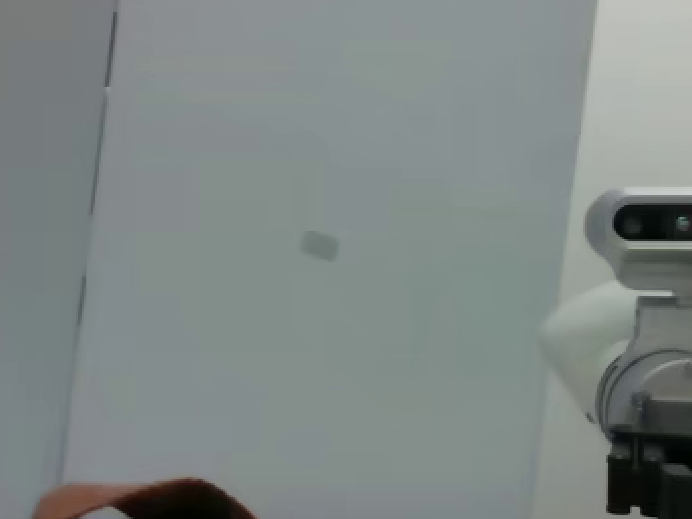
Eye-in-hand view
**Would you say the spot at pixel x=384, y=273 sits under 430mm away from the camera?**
No

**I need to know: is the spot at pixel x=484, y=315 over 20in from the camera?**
Yes

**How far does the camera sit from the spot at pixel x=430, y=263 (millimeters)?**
1015mm

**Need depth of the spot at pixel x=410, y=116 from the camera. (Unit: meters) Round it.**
1.02m

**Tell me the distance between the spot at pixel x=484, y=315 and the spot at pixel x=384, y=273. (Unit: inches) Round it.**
3in

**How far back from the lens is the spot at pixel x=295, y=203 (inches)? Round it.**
40in

